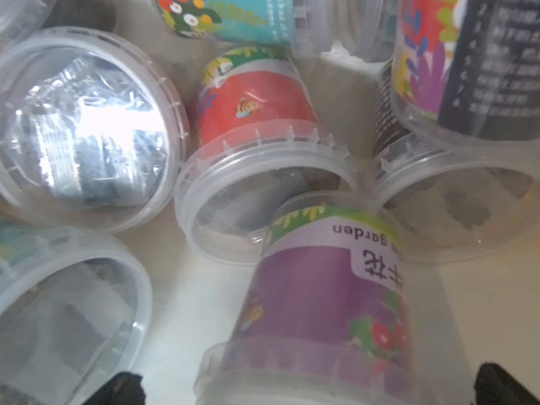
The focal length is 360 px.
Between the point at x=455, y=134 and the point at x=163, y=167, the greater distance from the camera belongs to the point at x=163, y=167.
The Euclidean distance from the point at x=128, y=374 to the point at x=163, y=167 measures 0.076 m.
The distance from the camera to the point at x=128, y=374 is 0.099 m.
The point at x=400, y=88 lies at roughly 0.124 m from the camera.
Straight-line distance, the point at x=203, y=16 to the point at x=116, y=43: 0.035 m.
